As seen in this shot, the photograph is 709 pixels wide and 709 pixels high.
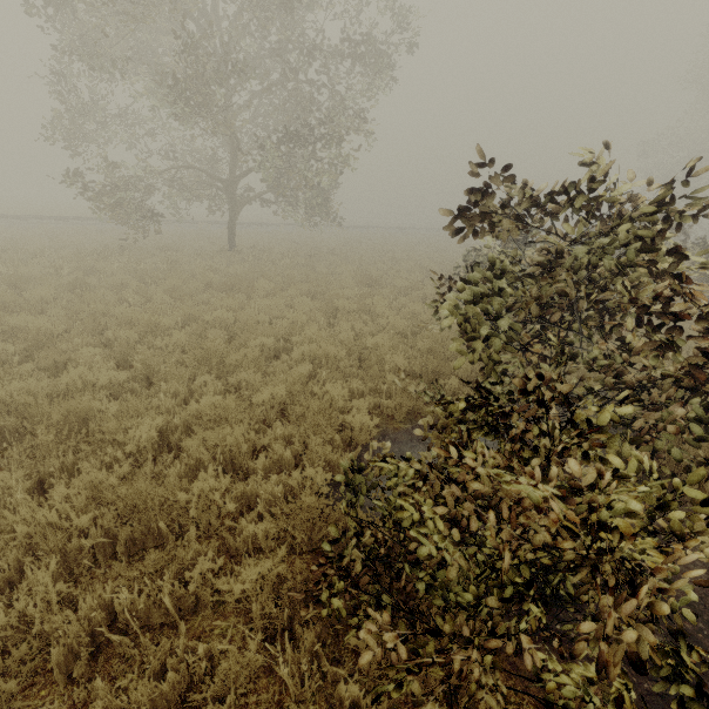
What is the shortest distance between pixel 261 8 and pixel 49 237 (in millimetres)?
15249

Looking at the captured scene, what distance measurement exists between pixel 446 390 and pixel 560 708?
4882 mm

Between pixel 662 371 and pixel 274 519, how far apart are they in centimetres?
402

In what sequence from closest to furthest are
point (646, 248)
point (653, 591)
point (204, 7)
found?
point (653, 591) < point (646, 248) < point (204, 7)

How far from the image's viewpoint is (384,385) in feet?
21.7

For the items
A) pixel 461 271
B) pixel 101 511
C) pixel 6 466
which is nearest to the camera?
pixel 101 511

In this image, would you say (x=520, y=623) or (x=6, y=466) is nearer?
(x=520, y=623)

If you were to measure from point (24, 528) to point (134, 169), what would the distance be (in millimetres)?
18138

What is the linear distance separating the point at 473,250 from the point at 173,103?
40.1ft

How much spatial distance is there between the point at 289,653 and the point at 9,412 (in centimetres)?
520

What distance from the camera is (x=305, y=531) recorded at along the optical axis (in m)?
3.48

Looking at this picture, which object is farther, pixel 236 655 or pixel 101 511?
pixel 101 511

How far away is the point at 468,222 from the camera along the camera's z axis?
421 cm

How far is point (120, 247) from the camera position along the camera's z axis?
16.2 m

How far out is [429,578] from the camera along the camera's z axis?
2.18 metres

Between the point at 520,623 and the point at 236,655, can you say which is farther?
the point at 236,655

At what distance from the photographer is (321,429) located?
5.19 metres

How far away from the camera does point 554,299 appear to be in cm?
473

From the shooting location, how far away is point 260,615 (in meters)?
2.87

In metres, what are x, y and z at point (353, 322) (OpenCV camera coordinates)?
(-0.01, -0.82, 9.51)

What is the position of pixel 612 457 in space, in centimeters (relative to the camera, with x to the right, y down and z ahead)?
(127, 51, 185)

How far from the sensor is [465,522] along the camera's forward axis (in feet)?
6.84

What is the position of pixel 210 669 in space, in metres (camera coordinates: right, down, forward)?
(-1.03, 2.25, 2.70)
